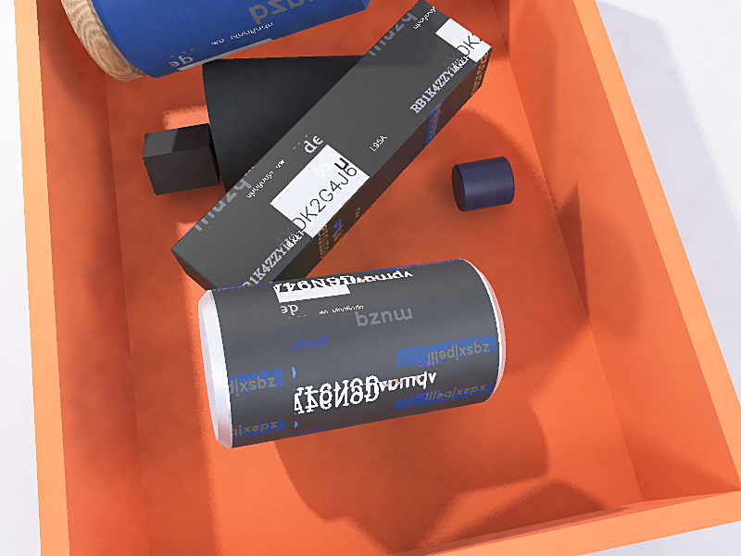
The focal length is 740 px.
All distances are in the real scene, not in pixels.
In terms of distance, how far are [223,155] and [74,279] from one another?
10.2 cm

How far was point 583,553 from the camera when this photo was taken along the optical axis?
30.0cm

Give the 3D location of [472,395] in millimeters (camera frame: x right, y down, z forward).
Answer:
(44, 50, 316)

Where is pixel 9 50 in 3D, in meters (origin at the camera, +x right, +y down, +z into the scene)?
(-0.253, -0.159, 0.517)

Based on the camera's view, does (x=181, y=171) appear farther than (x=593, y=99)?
Yes

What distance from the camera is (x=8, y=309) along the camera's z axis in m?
0.456

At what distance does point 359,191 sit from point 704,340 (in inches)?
6.77

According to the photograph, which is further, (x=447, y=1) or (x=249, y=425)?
(x=447, y=1)

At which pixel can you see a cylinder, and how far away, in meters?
[483, 183], 0.452 meters

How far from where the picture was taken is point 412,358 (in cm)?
29.7

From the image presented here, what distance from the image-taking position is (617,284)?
0.400m

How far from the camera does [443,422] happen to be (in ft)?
1.421

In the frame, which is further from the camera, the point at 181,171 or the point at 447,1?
the point at 447,1

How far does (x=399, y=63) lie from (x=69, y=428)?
0.776ft

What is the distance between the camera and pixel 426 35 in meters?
0.386

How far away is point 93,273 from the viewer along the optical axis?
398 mm

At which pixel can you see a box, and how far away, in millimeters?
[338, 156], 363 millimeters

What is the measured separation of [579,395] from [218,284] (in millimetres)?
228

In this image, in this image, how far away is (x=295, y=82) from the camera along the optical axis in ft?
1.348
